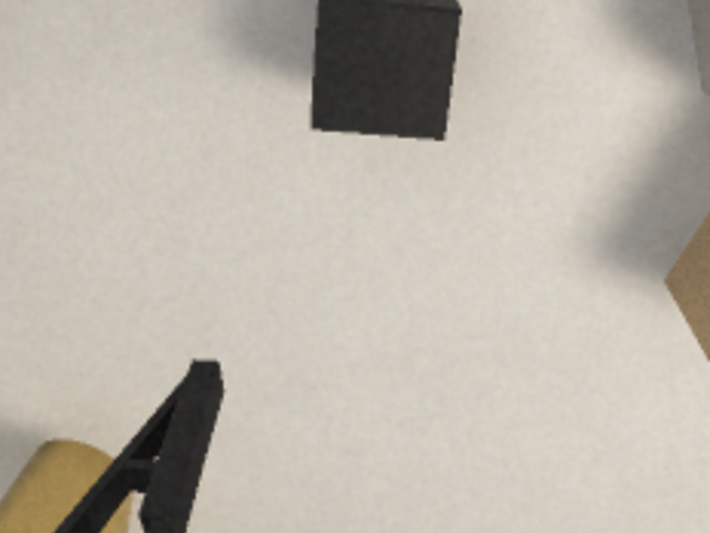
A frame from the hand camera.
distance from the cup at x=32, y=522 to the cube at x=384, y=56 (cm):
22.4
distance from pixel x=133, y=203 to pixel x=656, y=402 (cm):
22.4
distance from pixel x=56, y=289 to pixel x=579, y=289 (cm):
19.7
the cube at x=384, y=56 depth (cm):
17.7
camera proximity pixel x=576, y=99 vs pixel x=56, y=289:
pixel x=576, y=99
